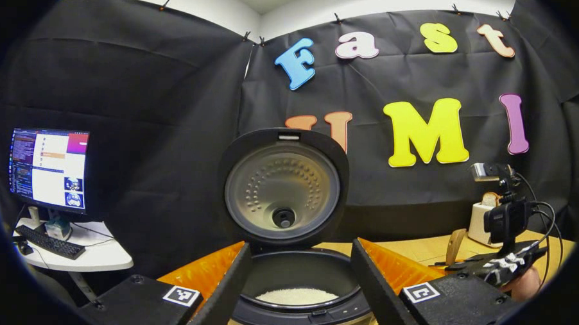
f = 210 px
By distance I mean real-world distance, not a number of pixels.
Straight-line distance, the spot at x=257, y=111 to the spot at x=380, y=274: 1.026m.
Along the camera's viewing axis, the spot at x=369, y=286 is 0.092m out.
In this image, the depth of the spot at x=396, y=61 is roughly 0.690m.
